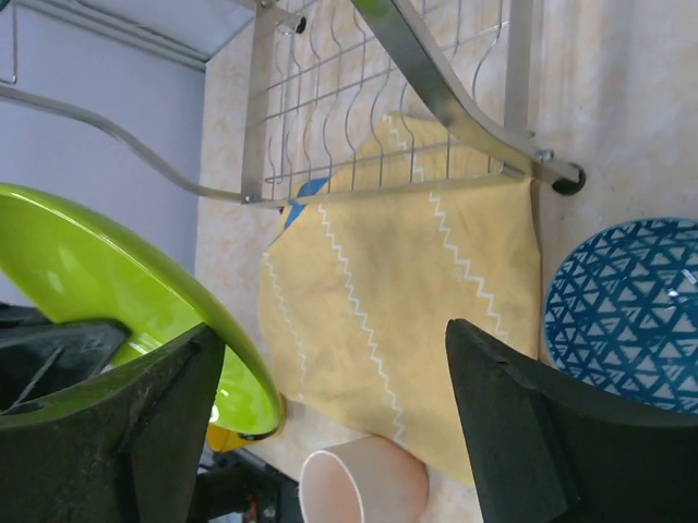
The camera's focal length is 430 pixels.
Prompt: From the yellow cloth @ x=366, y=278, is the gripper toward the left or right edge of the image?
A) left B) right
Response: A) left

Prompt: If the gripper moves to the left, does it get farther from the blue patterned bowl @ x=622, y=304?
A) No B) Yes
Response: B) Yes

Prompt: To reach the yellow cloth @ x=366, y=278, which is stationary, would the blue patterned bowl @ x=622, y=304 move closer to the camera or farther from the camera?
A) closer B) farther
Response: B) farther

